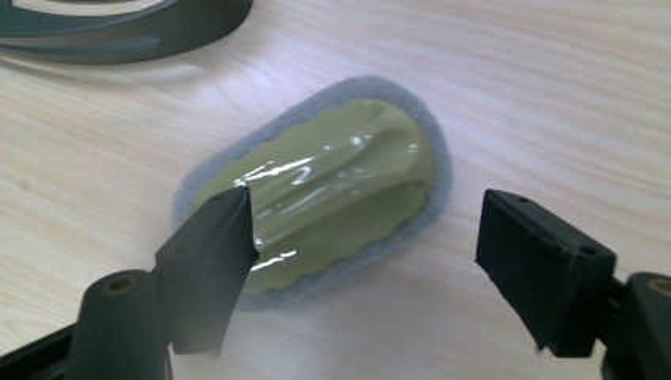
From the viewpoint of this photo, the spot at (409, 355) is 7 inches away.
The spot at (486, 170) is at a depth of 7 inches.
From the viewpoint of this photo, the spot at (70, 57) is 7 inches away.
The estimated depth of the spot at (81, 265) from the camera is 8 inches.
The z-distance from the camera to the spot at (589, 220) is 7 inches.
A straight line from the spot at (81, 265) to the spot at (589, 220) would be 11 inches long.
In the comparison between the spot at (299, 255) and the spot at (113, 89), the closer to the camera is the spot at (299, 255).
